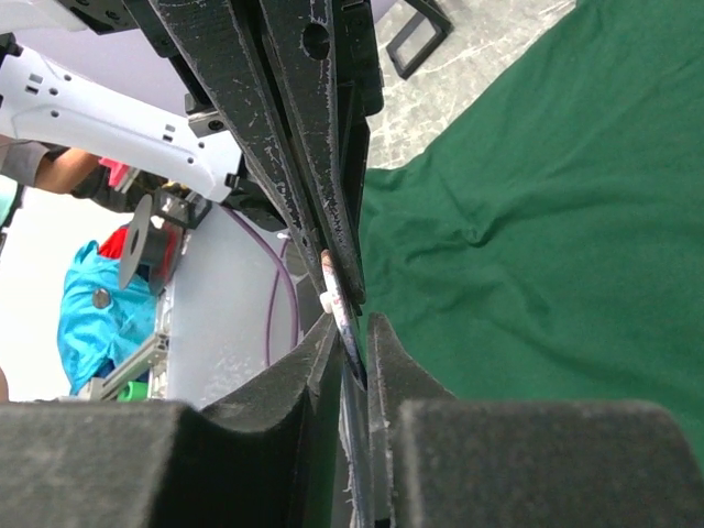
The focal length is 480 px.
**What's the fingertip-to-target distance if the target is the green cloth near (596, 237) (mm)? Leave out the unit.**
255

